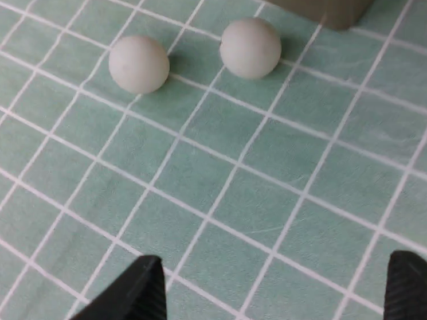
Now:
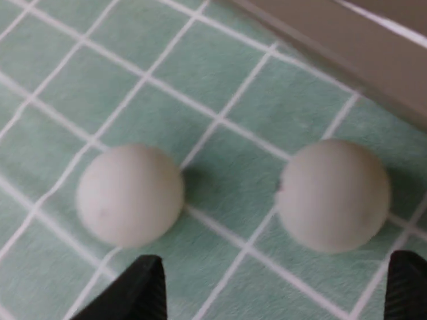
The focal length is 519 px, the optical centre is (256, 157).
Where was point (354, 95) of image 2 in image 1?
[263, 3]
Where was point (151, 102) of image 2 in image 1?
[142, 23]
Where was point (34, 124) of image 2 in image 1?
[70, 44]
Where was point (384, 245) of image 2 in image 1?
[282, 75]
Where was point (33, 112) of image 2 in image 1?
[68, 38]
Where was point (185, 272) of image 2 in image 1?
[175, 106]
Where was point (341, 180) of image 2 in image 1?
[252, 33]
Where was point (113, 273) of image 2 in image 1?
[133, 114]
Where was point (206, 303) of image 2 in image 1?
[189, 119]
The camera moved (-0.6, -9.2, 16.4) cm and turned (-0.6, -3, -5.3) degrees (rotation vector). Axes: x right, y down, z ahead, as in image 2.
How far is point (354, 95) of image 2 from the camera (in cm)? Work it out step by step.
Match in image 1: (263, 3)
Lens distortion: small
Without the rotation = (263, 3) rotated by (0.6, 3, 5.3) degrees = (305, -1)
Disparity in y = -1 − 95 = -96 px
Pixels from centre = -1 − 157 = -158 px
Depth = (focal length × move down − pixels from centre × move ahead) / disparity = (519 × (-9.2) − (-158) × 16.4) / (-96) = (-4774.8 − (-2591.2)) / (-96) = -2183.6 / (-96) = 22.7 cm
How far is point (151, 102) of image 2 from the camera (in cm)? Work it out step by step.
Match in image 1: (142, 23)
Lens distortion: small
Without the rotation = (142, 23) rotated by (0.6, 3, 5.3) degrees = (183, 10)
Disparity in y = 10 − 102 = -92 px
Pixels from centre = 10 − 157 = -147 px
Depth = (focal length × move down − pixels from centre × move ahead) / disparity = (519 × (-9.2) − (-147) × 16.4) / (-92) = (-4774.8 − (-2410.8)) / (-92) = -2364 / (-92) = 25.7 cm
